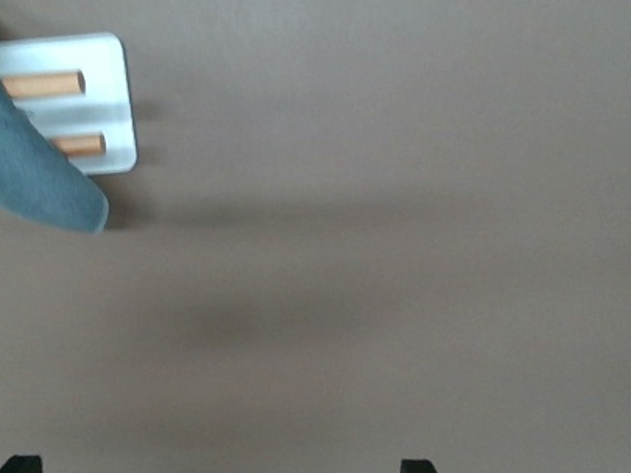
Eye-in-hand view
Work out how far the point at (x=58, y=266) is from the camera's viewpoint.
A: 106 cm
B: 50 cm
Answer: B
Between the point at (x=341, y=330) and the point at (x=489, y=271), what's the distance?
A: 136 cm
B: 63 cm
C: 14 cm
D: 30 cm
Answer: C
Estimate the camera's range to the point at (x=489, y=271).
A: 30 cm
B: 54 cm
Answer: B
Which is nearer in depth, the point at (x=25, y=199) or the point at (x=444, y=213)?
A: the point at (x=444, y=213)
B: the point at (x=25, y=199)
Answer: B
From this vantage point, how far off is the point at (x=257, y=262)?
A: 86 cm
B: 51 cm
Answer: B
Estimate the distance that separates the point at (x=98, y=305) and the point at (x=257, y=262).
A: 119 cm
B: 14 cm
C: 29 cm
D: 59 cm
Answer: B
